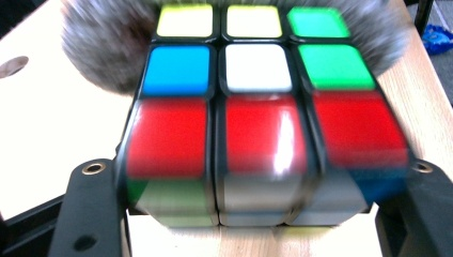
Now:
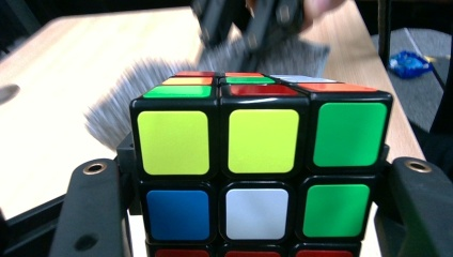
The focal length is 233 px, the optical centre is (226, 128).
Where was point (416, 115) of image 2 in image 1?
hidden
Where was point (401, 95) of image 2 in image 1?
hidden
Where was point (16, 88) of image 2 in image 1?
[25, 59]
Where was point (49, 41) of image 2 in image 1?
[56, 11]
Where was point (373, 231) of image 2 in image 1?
hidden
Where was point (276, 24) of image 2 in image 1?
out of view
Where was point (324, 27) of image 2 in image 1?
out of view
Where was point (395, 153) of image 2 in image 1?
[430, 127]
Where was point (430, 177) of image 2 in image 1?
on the gripper
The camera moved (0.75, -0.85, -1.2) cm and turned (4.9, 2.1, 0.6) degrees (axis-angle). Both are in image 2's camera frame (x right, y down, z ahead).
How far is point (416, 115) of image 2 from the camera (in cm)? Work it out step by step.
In image 1: hidden, so can't triangulate
Estimated depth ≈ 104.0 cm
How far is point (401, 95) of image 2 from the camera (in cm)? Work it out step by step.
In image 1: hidden, so can't triangulate
Estimated depth ≈ 112.4 cm
